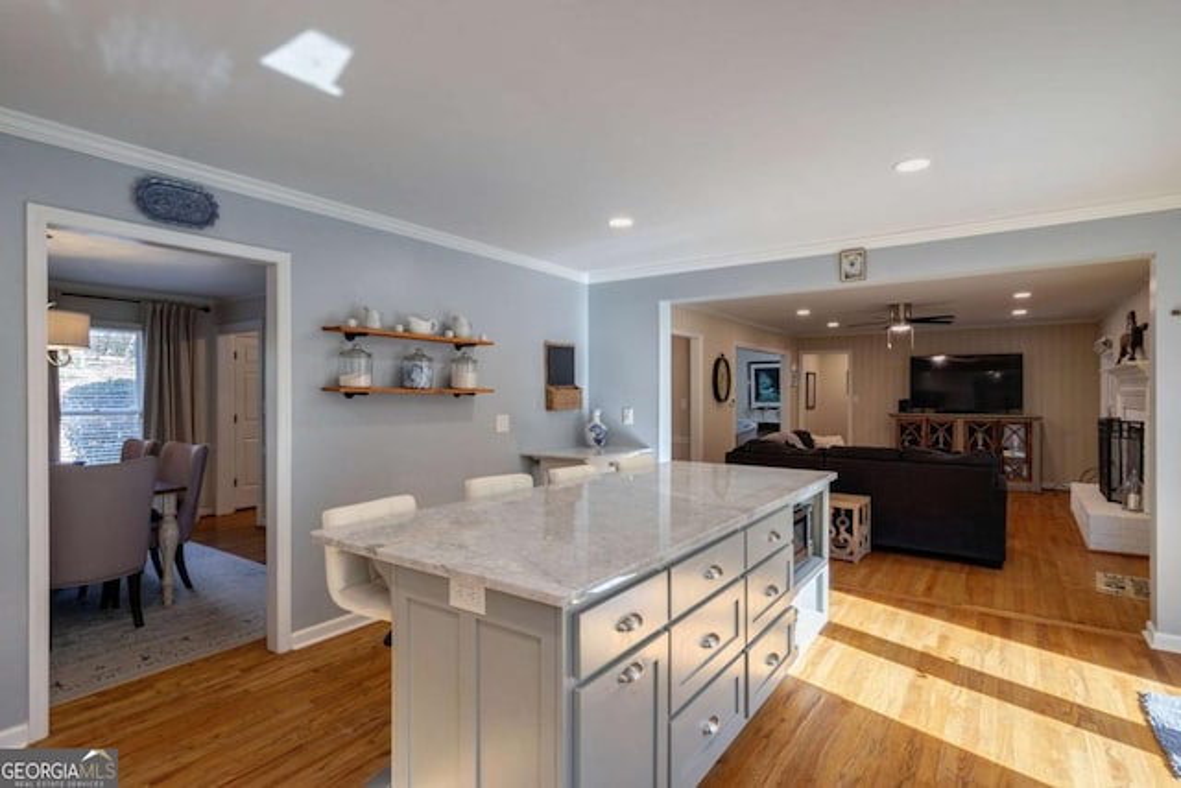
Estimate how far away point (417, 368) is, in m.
3.576
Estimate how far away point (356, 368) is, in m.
3.271
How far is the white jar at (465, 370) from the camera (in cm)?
385.9
